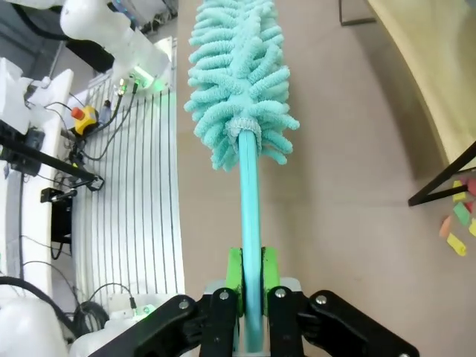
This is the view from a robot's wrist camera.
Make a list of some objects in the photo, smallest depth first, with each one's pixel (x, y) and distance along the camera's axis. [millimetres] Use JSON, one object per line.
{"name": "yellow foam block", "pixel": [454, 242], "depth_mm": 317}
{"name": "green foam block", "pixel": [462, 213], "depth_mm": 322}
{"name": "orange foam block", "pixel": [445, 229], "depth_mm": 330}
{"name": "yellow foam block", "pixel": [460, 196], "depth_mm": 331}

